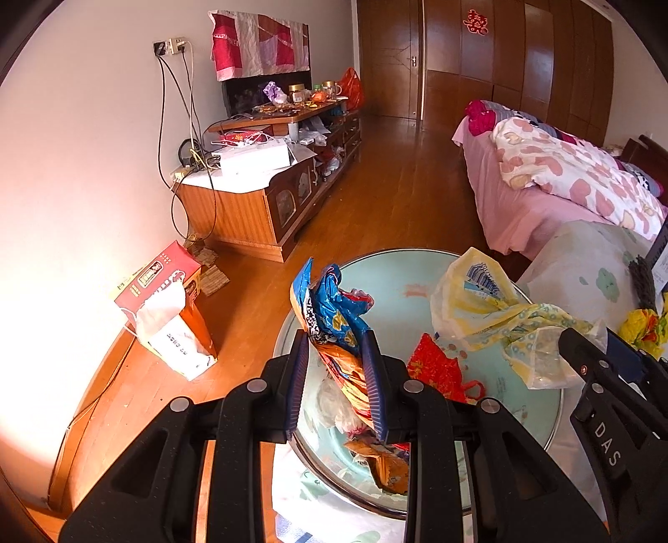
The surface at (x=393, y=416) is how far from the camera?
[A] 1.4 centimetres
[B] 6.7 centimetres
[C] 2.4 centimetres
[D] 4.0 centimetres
B
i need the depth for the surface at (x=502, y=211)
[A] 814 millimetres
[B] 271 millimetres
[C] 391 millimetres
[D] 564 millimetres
A
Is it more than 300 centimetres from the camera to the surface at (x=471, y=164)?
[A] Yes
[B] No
B
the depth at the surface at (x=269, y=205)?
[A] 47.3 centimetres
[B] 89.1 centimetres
B
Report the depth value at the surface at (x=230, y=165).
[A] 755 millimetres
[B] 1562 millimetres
A
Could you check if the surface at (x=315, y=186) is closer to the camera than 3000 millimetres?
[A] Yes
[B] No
A
